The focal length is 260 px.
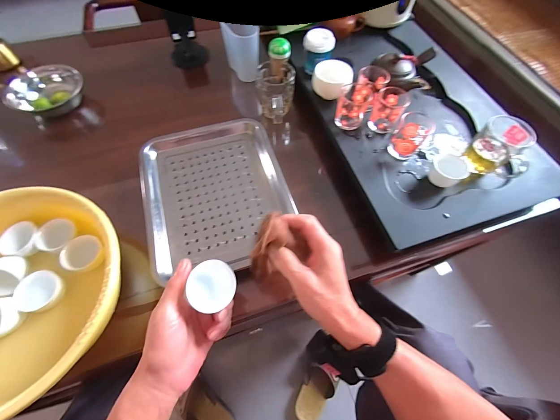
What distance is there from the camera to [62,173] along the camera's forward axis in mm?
550

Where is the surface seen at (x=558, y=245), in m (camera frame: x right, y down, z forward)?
(1.033, 0.130, 0.957)

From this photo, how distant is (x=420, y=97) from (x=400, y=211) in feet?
0.95

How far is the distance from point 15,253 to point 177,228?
236 mm

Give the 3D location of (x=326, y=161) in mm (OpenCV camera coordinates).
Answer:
(101, -104, 557)

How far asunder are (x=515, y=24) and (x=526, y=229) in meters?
0.82

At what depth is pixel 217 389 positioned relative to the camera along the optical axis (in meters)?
0.78

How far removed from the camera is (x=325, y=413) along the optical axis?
741 millimetres

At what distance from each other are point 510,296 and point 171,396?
132.2cm

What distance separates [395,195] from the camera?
445 mm

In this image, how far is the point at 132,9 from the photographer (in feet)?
3.48

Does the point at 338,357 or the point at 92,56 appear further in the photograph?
the point at 92,56

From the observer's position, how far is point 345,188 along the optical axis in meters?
0.52

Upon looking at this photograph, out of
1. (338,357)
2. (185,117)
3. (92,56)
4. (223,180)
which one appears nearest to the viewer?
(338,357)

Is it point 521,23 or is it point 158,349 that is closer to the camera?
point 158,349

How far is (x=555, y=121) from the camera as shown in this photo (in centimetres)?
79.6

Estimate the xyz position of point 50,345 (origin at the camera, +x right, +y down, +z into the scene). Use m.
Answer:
(-0.321, 0.189, 0.362)

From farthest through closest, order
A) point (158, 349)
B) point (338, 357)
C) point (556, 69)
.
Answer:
point (556, 69)
point (338, 357)
point (158, 349)

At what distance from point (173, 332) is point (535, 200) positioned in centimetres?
58.3

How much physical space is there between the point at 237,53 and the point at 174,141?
26.5 centimetres

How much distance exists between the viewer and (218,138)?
512 mm

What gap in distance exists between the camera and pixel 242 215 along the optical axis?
0.45 m

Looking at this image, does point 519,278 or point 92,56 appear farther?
point 519,278
